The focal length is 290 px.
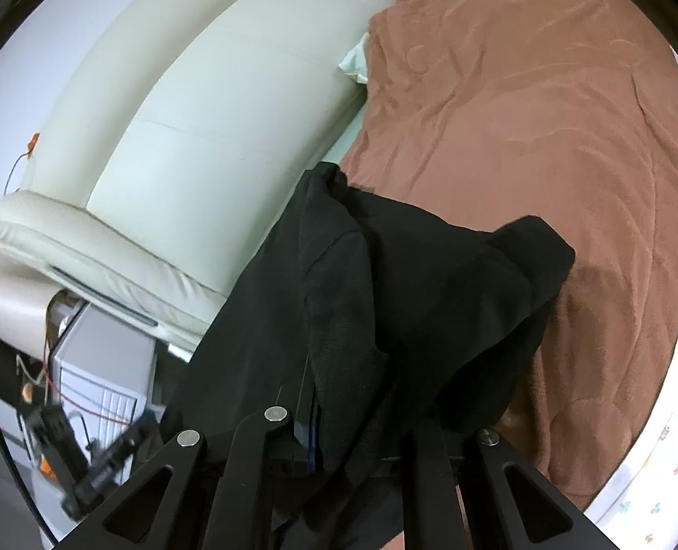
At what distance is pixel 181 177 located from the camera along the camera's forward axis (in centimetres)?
53.8

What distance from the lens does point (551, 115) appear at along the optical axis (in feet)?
0.54

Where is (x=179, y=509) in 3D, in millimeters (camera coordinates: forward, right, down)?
(37, -33, 48)

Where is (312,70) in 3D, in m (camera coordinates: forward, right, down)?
(0.549, -0.059, -0.484)

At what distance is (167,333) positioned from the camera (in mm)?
452

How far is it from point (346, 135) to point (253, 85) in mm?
265

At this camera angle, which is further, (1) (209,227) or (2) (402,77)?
(1) (209,227)

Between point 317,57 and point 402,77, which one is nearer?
point 402,77

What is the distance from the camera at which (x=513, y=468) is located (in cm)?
4.9

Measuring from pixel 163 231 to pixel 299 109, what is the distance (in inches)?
16.23

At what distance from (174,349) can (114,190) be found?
396mm

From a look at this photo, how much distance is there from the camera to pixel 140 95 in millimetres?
457

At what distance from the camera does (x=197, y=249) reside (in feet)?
1.93

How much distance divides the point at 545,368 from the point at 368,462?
0.12 meters

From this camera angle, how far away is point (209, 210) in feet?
1.90

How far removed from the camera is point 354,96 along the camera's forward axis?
586 millimetres

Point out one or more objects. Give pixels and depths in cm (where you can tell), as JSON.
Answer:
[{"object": "black garment", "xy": [405, 292]}, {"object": "cream headboard", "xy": [201, 121], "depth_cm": 52.0}, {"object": "brown blanket", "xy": [539, 130]}]

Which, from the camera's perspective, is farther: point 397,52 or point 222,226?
point 222,226
